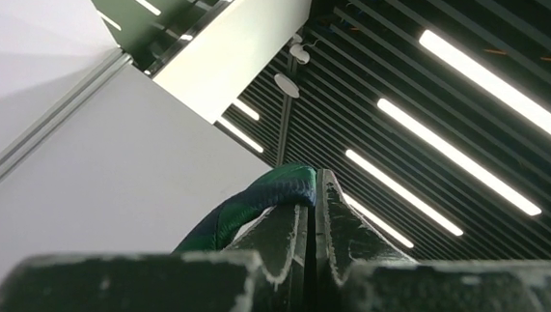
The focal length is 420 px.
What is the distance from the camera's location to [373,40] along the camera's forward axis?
1979mm

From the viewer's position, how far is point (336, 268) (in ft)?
0.228

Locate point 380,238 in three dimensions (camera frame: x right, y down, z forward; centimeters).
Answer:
(2.2, 1.7, 8.8)

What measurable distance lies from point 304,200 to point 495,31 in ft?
5.695

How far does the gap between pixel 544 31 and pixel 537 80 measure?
0.282 meters

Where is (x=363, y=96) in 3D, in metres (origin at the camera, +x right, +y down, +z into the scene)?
(0.526, -0.357, 2.435)

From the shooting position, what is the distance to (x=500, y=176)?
2.225 meters

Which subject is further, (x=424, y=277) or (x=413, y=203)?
(x=413, y=203)

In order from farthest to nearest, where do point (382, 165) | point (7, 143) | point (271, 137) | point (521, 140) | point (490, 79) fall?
point (271, 137) > point (382, 165) > point (521, 140) > point (490, 79) > point (7, 143)

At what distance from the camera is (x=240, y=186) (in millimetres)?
860

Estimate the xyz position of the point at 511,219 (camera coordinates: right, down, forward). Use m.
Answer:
(1.498, 0.407, 2.526)

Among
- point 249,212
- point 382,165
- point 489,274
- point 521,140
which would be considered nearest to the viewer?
point 489,274

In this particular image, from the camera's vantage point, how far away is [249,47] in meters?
1.779

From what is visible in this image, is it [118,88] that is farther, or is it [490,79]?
[490,79]

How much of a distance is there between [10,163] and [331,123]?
7.484ft

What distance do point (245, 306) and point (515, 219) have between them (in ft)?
9.557

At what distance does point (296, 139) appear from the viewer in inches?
135.61

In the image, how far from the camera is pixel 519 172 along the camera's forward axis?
7.040ft

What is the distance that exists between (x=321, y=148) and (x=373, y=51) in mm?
1331

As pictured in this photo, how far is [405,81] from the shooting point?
84.79 inches

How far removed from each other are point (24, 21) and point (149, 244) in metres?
0.434

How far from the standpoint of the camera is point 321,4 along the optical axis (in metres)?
2.054

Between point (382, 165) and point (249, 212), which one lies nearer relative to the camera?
point (249, 212)
